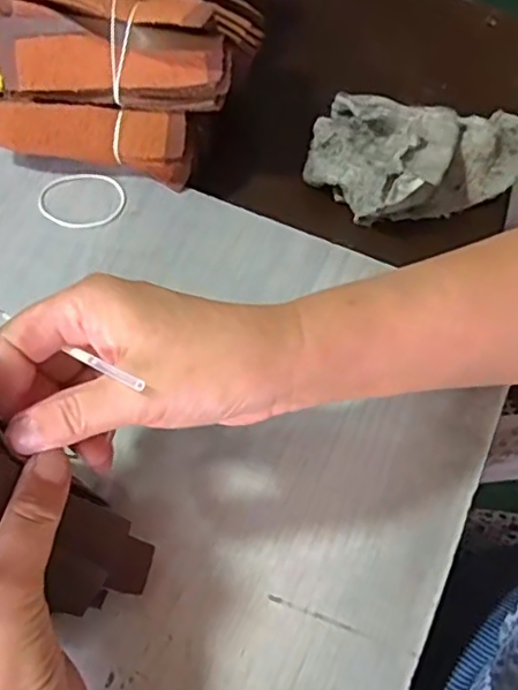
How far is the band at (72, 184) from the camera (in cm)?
42.6
